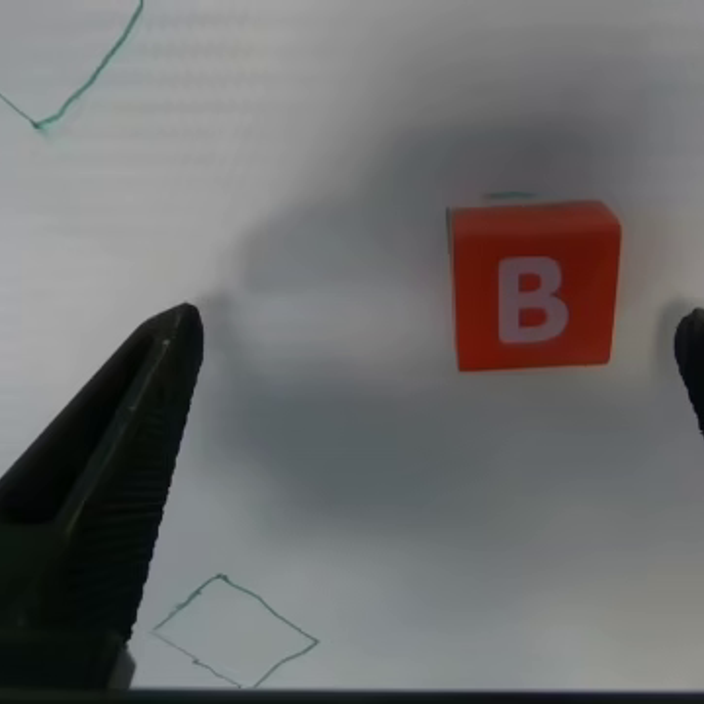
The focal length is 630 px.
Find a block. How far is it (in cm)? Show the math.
Location: (534, 253)
Endpoints: (454, 290), (616, 281)
Apparent size = √((616 − 454)² + (290 − 281)²) = 162 px
Physical size ≈ 2.9 cm
Depth = focal length × physical size / apparent size = 630 × 2.9 / 162 = 11.3 cm
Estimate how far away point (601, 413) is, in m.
0.148
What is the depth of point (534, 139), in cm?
11.9
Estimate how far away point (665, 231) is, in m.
0.127
